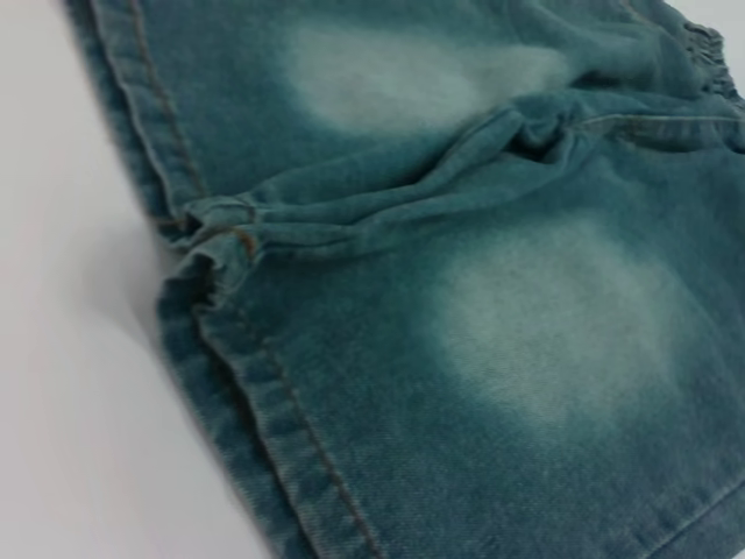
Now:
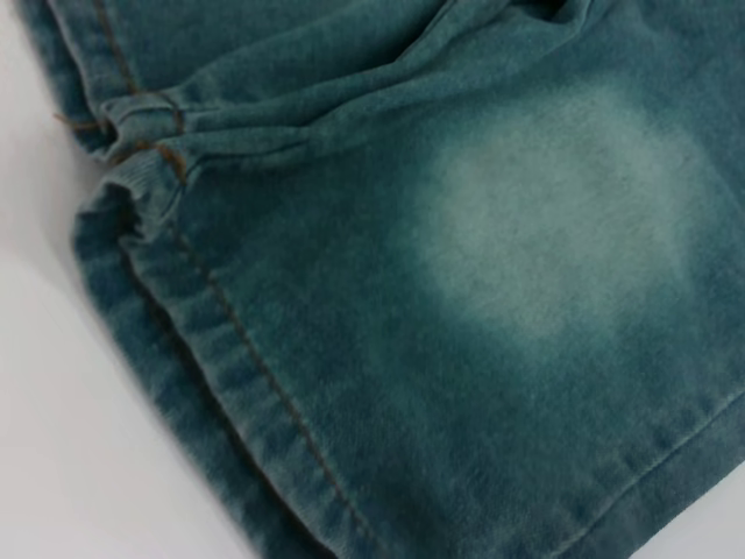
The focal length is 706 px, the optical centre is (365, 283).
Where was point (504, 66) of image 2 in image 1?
[503, 193]
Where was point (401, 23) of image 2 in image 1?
[418, 159]
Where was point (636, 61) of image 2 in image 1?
[612, 203]
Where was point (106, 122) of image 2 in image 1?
[187, 218]
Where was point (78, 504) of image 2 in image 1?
[148, 530]
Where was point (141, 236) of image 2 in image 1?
[212, 304]
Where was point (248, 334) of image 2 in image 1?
[294, 392]
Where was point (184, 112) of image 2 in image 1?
[254, 208]
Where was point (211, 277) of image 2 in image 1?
[264, 343]
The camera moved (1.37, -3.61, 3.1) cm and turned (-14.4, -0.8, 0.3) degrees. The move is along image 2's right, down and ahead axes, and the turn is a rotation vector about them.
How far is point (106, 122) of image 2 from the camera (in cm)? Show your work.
Match in image 1: (187, 218)
Lens distortion: small
With the camera's turn undone = (187, 218) rotated by (14.4, 0.8, -0.3) degrees = (187, 32)
Disparity in y = 32 - 122 = -90 px
Pixels from centre = 32 - 283 = -251 px
Depth = (focal length * move down - pixels from centre * move ahead) / disparity = (706 * (-3.61) - (-251) * 3.1) / (-90) = (-2548.66 - (-778.1)) / (-90) = -1770.56 / (-90) = 19.7 cm
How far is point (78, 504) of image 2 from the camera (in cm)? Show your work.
Match in image 1: (148, 530)
Lens distortion: small
With the camera's turn undone = (148, 530) rotated by (14.4, 0.8, -0.3) degrees = (171, 344)
Disparity in y = 344 - 504 = -160 px
Pixels from centre = 344 - 283 = 61 px
Depth = (focal length * move down - pixels from centre * move ahead) / disparity = (706 * (-3.61) - 61 * 3.1) / (-160) = (-2548.66 - 189.1) / (-160) = -2737.76 / (-160) = 17.1 cm
